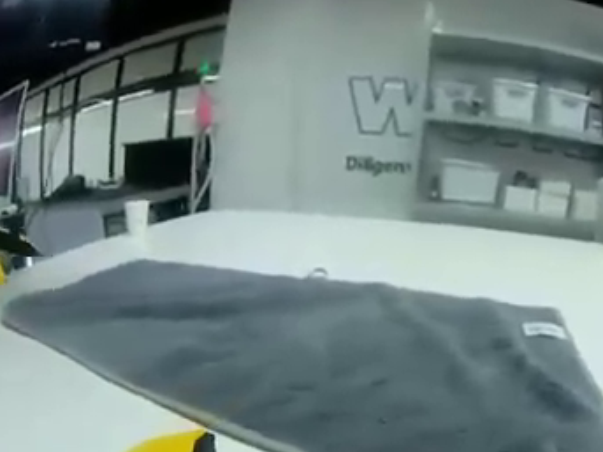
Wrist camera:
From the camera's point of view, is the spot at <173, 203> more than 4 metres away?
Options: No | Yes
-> No
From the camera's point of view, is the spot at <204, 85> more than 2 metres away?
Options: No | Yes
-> Yes
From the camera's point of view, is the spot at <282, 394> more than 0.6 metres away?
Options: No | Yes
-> No
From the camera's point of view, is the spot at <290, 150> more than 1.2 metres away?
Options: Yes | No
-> Yes
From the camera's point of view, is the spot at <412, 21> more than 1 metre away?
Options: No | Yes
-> Yes
